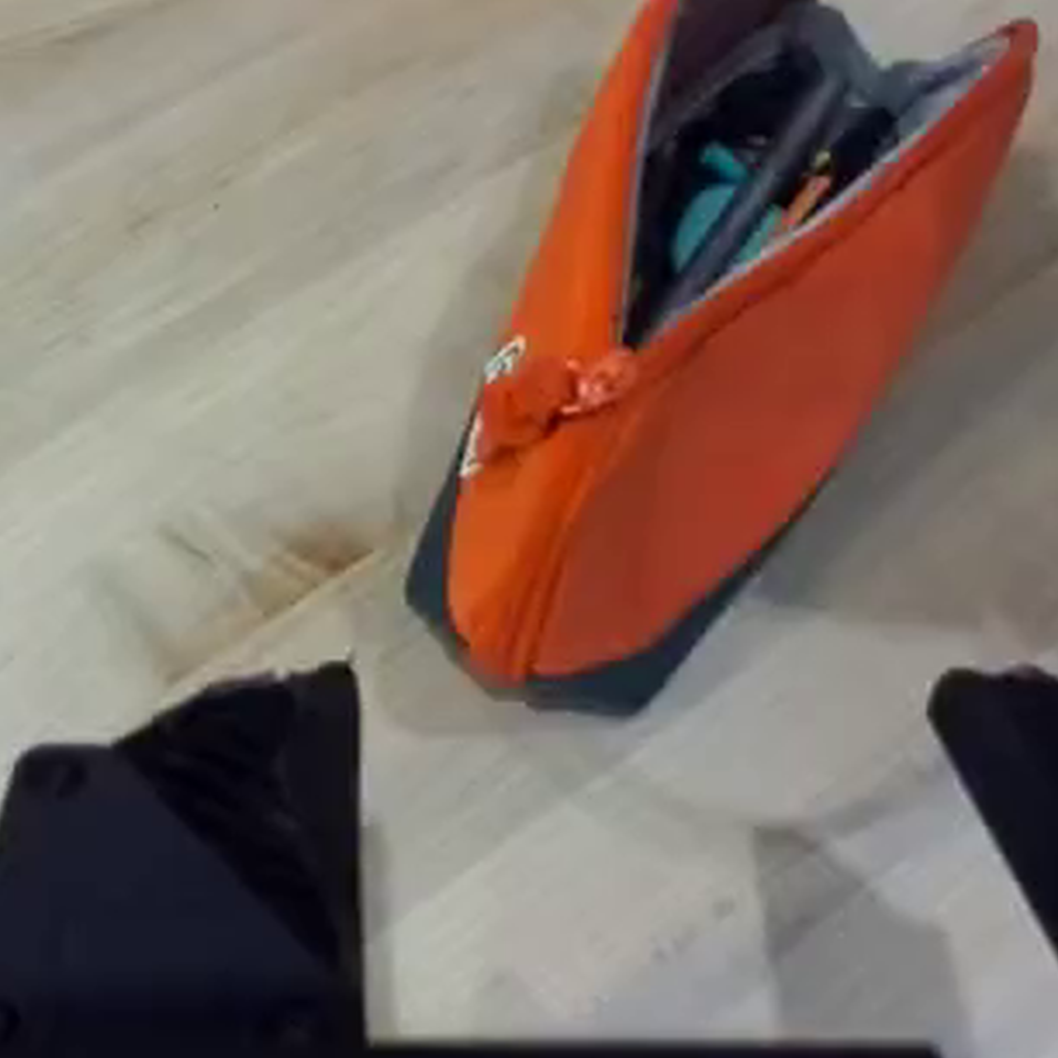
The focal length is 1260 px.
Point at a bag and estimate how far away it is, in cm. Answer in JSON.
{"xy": [720, 350], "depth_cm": 30.0}
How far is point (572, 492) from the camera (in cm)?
29.1
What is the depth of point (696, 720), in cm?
35.1
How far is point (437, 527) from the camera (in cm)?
36.2
